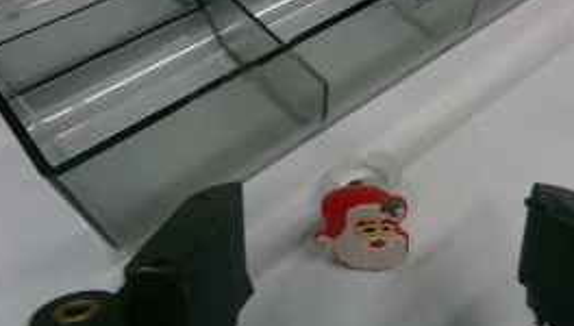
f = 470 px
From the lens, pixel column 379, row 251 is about 11.1 cm away.
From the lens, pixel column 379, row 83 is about 14.0 cm away.
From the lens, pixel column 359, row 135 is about 14.2 cm away.
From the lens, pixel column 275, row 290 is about 11.7 cm away.
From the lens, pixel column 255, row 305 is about 11.5 cm away.
